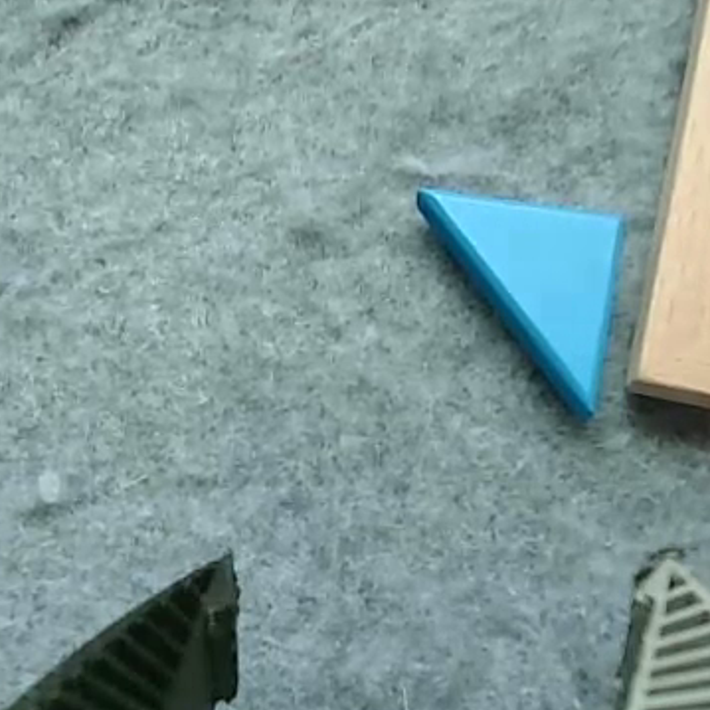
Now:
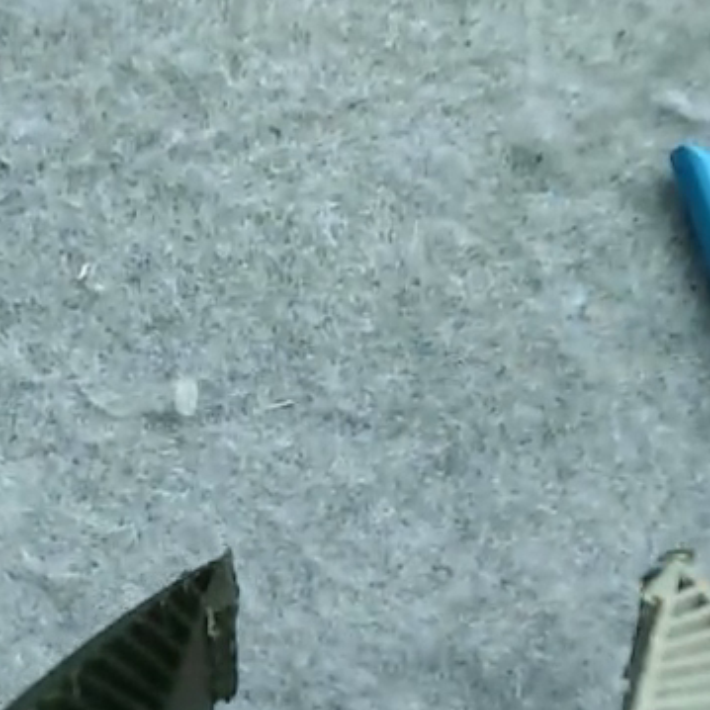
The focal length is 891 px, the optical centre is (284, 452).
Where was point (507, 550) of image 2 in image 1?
[363, 570]
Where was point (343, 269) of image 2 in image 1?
[172, 357]
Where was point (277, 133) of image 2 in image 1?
[102, 262]
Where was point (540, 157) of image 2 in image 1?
[317, 233]
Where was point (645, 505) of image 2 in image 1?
[479, 502]
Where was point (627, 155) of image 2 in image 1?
[388, 215]
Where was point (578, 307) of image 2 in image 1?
[376, 343]
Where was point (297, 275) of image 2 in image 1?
[135, 370]
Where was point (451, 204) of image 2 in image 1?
[252, 285]
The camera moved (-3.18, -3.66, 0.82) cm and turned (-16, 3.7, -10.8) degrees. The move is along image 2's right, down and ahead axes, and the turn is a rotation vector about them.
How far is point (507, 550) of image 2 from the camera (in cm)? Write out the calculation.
In image 1: (363, 570)
Lens distortion: small
With the camera's turn undone = (363, 570) rotated by (16, -3.7, 10.8) degrees = (305, 328)
Parallax in y = 328 − 550 = -222 px
Pixels from centre = 328 − 452 = -124 px
Depth = (focal length × move down − pixels from centre × move ahead) / parallax = (891 × (-3.66) − (-124) × 0.82) / (-222) = (-3261.06 − (-101.68)) / (-222) = -3159.38 / (-222) = 14.2 cm
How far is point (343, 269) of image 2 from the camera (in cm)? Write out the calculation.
In image 1: (172, 357)
Lens distortion: small
With the camera's turn undone = (172, 357) rotated by (16, -3.7, 10.8) degrees = (149, 62)
Parallax in y = 62 − 269 = -207 px
Pixels from centre = 62 − 452 = -390 px
Depth = (focal length × move down − pixels from centre × move ahead) / parallax = (891 × (-3.66) − (-390) × 0.82) / (-207) = (-3261.06 − (-319.8)) / (-207) = -2941.26 / (-207) = 14.2 cm
